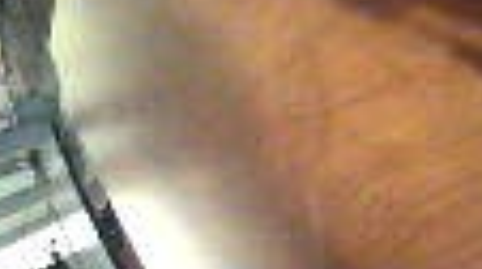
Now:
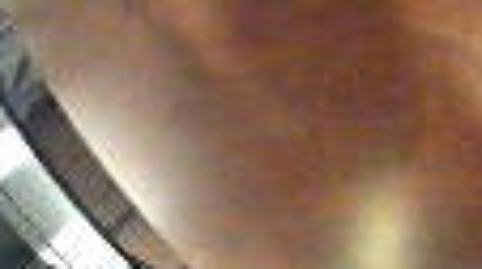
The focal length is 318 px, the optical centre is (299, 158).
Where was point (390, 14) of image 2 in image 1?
[270, 145]
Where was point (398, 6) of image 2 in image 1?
[274, 138]
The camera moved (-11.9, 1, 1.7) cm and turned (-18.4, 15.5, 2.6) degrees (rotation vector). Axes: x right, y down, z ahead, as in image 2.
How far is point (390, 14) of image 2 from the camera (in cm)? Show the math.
Match in image 1: (270, 145)
Lens distortion: too large to triangulate
Depth ≈ 15.6 cm
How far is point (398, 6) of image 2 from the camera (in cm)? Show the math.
Match in image 1: (274, 138)
Lens distortion: too large to triangulate
Depth ≈ 15.2 cm
